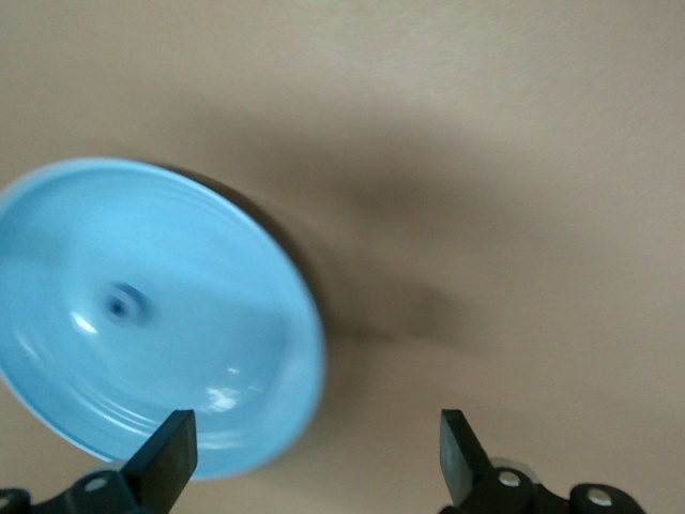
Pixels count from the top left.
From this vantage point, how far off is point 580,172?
Roughly 194 millimetres from the viewpoint.
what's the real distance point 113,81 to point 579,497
248 millimetres or so.
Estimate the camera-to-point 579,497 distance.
96 millimetres.
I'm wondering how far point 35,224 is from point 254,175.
Just about 124 millimetres.
